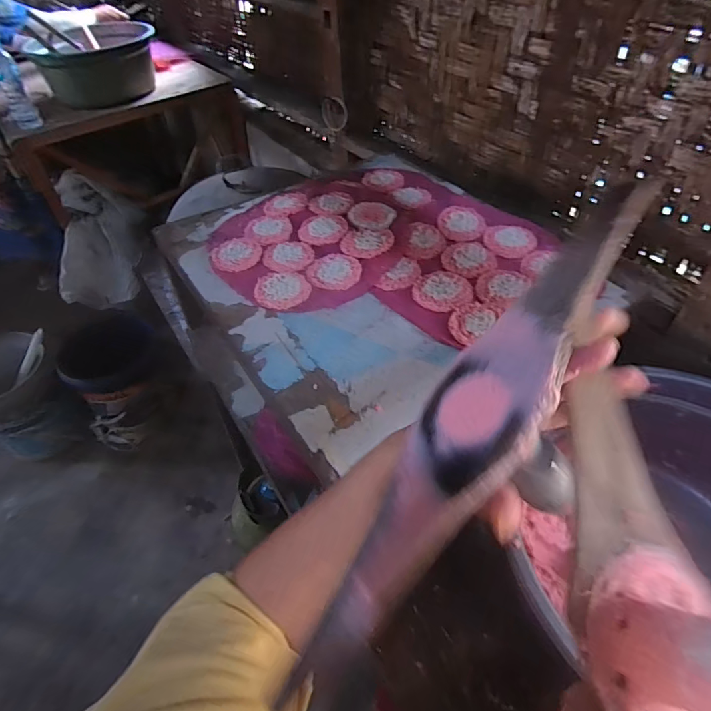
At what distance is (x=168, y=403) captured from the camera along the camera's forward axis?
5.302 feet

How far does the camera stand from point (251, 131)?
1.653m

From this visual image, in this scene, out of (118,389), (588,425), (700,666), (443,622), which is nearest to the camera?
(700,666)

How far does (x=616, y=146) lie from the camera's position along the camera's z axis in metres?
0.755

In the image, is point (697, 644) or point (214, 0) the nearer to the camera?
point (697, 644)

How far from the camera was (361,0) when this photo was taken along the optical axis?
1014 mm

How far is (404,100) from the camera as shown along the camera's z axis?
1.108m

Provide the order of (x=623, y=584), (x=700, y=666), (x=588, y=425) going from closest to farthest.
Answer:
(x=700, y=666)
(x=623, y=584)
(x=588, y=425)

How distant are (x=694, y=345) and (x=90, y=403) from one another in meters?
1.629

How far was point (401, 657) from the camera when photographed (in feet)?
1.827

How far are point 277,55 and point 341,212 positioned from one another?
1.090 m

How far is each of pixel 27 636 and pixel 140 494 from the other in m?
0.445

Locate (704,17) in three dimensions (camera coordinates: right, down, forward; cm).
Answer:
(45.8, -44.6, 57.3)

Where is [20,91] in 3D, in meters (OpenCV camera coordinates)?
(-0.959, -0.755, 1.178)

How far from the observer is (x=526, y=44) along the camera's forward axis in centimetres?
77.5

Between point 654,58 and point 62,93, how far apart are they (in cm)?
167.5

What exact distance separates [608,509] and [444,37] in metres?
1.011

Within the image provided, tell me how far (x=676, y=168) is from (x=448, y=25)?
526 millimetres

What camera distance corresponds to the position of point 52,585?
4.315 feet

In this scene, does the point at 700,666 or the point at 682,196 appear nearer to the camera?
the point at 700,666

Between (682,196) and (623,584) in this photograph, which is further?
(682,196)

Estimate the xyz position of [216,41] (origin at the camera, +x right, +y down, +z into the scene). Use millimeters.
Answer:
(-590, -1324, 1756)

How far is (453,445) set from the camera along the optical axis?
216mm
